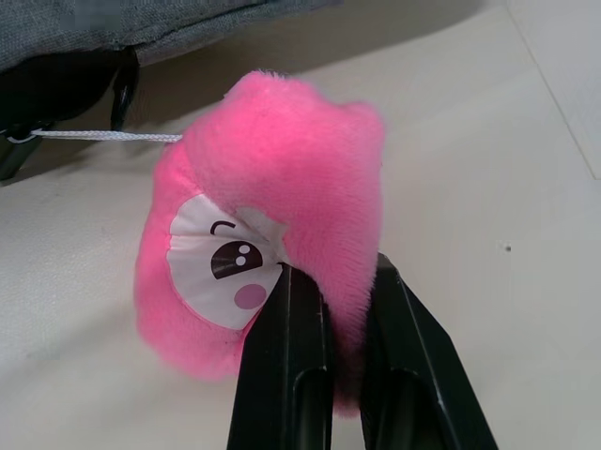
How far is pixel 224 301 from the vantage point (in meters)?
0.107

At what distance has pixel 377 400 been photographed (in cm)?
6.3

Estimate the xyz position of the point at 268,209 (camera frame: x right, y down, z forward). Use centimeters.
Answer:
(-0.7, -0.3, 8.4)

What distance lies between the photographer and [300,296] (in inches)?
2.58

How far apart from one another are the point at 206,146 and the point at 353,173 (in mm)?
39

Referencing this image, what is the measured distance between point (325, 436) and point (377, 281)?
28 mm

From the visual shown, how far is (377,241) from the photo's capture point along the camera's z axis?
0.233 feet

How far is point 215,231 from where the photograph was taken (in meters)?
0.100

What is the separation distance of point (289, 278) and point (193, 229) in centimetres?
4.6

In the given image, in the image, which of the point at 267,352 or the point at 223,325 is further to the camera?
the point at 223,325

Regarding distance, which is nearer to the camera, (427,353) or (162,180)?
(427,353)

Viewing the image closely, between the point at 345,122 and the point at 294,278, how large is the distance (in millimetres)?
35

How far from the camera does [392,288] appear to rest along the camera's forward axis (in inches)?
2.65

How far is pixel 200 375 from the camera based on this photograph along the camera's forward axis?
0.115 meters

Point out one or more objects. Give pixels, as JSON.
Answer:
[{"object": "pink plush toy", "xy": [272, 254]}]

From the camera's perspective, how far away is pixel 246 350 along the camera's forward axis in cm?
6.1

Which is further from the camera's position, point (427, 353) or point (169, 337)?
point (169, 337)

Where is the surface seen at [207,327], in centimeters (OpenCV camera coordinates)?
(-2.7, 3.1, 10.8)
